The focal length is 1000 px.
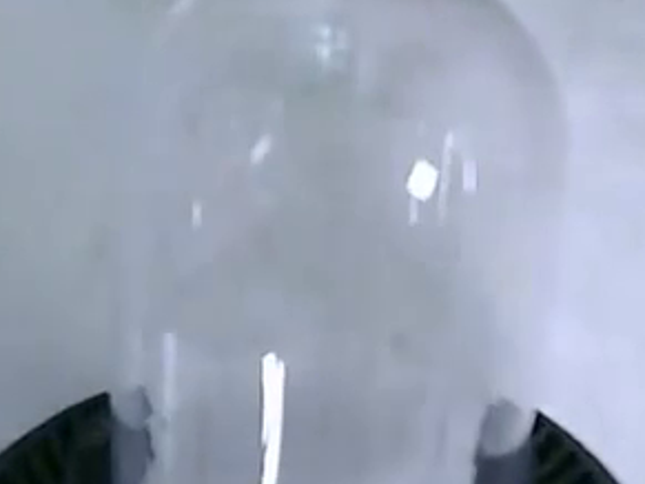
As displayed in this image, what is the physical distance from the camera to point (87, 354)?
126mm

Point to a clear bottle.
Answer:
(329,240)

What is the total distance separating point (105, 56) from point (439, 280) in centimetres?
4.7

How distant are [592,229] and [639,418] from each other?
0.089 ft

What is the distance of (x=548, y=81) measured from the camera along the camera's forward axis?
11.6cm

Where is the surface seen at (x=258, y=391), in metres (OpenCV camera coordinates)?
(-0.008, 0.018, 0.122)

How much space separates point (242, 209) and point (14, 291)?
0.034 metres

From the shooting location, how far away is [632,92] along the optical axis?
0.119m

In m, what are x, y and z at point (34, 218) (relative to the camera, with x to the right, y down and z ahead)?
(-0.036, -0.003, 0.123)

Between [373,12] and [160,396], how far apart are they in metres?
0.053

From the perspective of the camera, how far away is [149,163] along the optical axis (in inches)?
4.58

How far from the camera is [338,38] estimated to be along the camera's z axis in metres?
0.110

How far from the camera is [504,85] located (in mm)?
113

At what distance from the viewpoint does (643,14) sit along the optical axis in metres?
0.116

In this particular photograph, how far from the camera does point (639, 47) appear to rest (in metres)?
0.117
